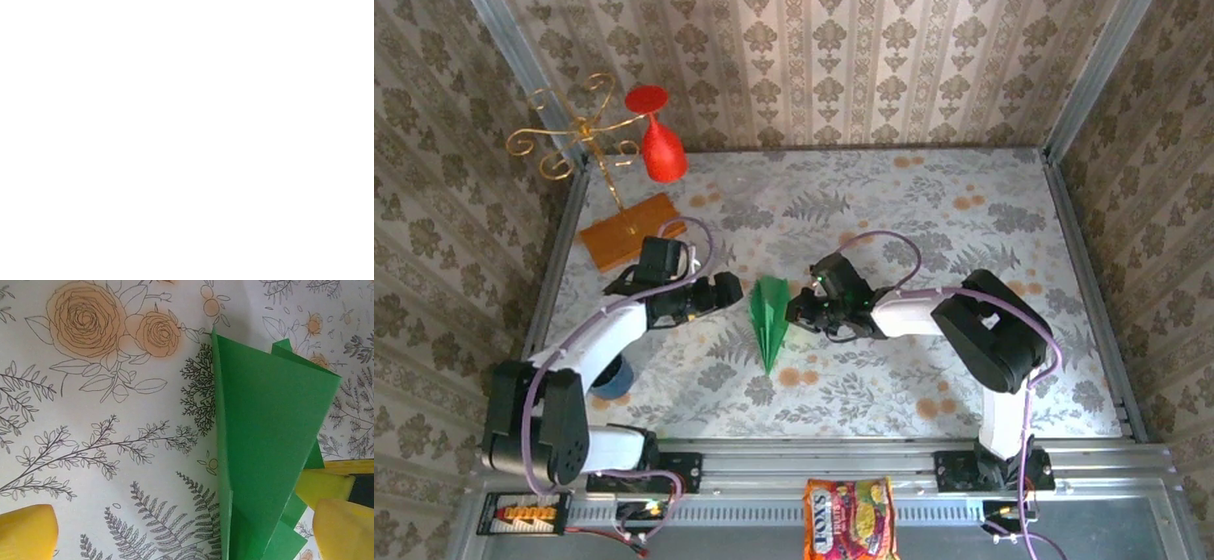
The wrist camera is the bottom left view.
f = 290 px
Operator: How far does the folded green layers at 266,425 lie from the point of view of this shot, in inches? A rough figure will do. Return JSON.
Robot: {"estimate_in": 6}
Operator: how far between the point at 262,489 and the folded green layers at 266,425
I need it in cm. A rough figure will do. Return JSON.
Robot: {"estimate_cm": 4}
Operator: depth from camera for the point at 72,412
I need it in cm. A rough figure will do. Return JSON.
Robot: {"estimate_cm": 15}
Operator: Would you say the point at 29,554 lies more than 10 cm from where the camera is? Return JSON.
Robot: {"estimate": false}
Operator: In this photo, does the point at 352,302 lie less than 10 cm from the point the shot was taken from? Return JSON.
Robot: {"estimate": false}
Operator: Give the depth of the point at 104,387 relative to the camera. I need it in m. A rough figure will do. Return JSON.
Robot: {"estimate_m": 0.15}
